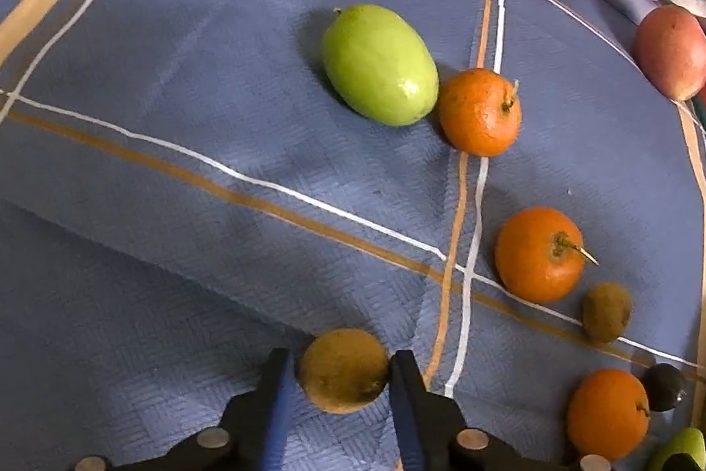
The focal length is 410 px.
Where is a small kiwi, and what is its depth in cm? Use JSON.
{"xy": [607, 312], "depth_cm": 14.7}
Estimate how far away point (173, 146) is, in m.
0.134
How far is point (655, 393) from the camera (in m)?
0.153
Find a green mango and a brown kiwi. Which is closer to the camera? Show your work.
Green mango: pixel (379, 64), depth ≈ 13.3 cm
Brown kiwi: pixel (344, 371), depth ≈ 11.3 cm
Comparison: 11.3 < 13.3
Closer to the camera: brown kiwi
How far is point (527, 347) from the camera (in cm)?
15.0
